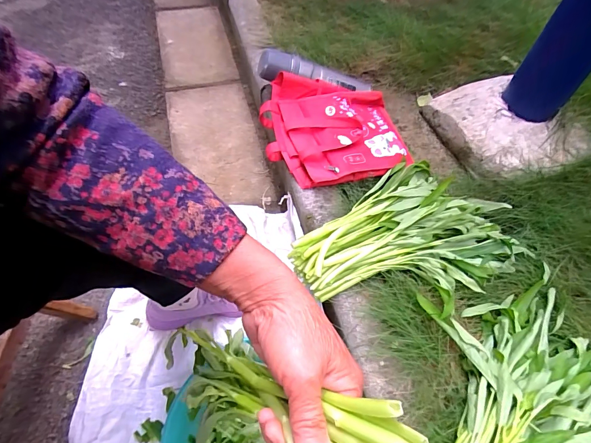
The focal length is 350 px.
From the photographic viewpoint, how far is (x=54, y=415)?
59.1 centimetres

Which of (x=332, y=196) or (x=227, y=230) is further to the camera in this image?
(x=332, y=196)

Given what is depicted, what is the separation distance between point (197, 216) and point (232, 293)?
60 millimetres

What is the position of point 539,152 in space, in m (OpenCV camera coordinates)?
(0.522, -0.149, 0.744)

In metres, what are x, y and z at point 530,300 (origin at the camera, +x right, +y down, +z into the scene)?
(0.389, 0.131, 0.574)

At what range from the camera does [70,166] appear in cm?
22.5

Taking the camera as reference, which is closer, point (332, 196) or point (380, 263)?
point (380, 263)

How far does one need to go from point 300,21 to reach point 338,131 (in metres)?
0.597

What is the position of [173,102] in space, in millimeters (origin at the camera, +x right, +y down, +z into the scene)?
(-375, -365, 1066)

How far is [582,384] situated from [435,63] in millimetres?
812

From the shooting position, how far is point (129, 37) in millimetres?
1326

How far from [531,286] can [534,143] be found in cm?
35.3

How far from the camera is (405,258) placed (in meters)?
0.591

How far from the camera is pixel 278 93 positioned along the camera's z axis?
77.9cm

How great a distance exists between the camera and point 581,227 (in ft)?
2.151

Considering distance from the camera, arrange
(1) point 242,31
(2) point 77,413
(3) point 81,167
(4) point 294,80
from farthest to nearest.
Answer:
(1) point 242,31, (4) point 294,80, (2) point 77,413, (3) point 81,167

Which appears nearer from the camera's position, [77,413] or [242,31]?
[77,413]

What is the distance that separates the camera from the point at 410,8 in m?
1.176

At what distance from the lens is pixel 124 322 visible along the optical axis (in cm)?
65.7

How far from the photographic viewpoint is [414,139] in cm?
89.3

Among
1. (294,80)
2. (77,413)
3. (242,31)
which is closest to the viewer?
(77,413)

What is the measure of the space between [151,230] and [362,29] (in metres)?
1.017

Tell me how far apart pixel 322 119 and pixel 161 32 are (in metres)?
0.909
